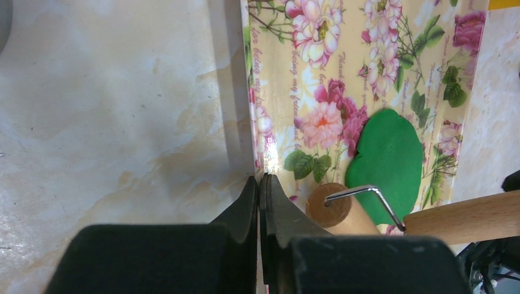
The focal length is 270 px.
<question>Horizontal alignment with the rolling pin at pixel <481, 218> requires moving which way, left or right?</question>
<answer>Right.</answer>
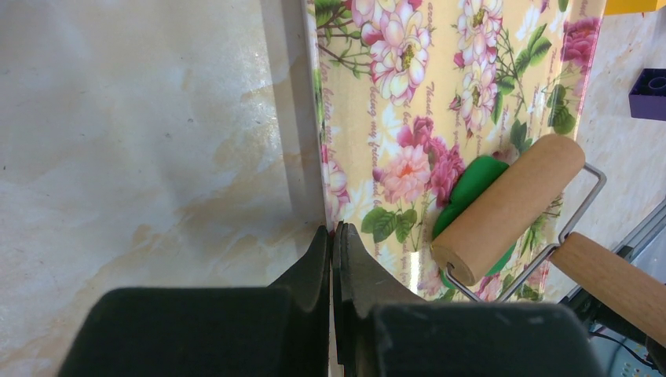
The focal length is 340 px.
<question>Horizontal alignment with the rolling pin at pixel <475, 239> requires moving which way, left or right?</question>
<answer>Right.</answer>
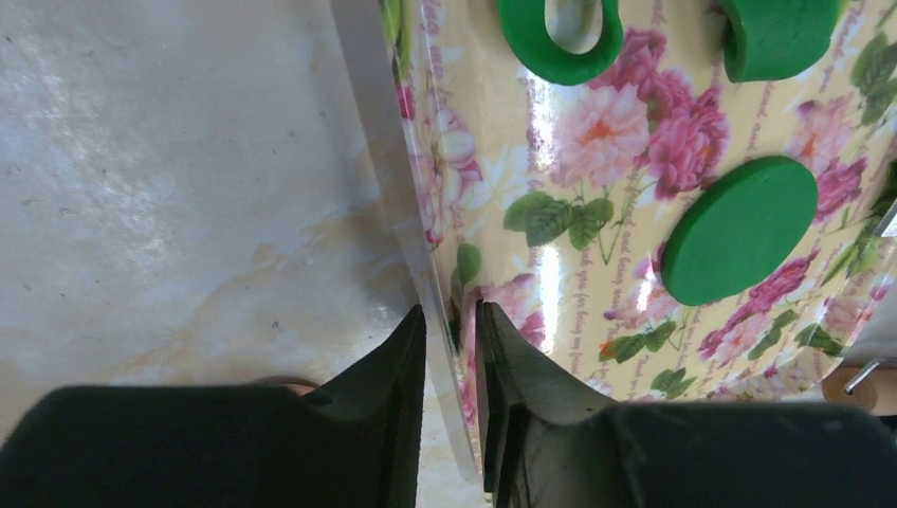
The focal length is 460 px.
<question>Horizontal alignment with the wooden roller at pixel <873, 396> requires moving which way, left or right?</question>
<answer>Right.</answer>
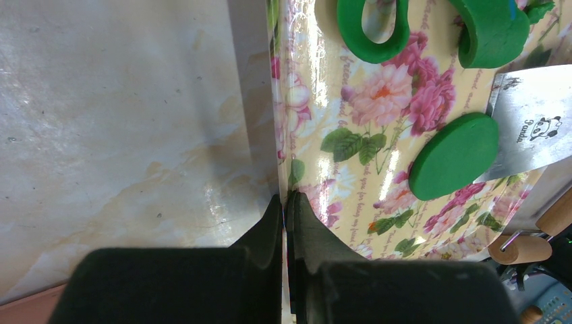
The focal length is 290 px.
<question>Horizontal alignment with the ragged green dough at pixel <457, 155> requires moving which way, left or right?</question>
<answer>Right.</answer>
